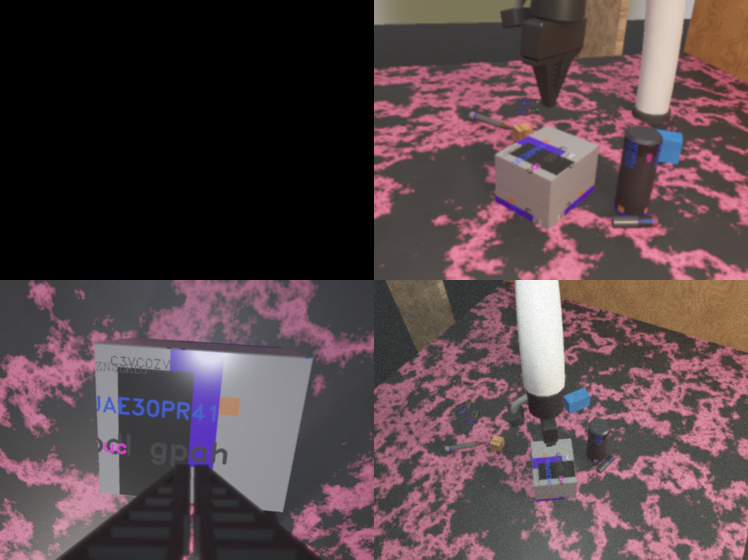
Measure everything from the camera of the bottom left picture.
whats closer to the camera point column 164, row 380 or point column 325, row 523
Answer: point column 164, row 380
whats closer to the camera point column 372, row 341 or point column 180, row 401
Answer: point column 180, row 401
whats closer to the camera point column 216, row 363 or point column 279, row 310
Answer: point column 216, row 363
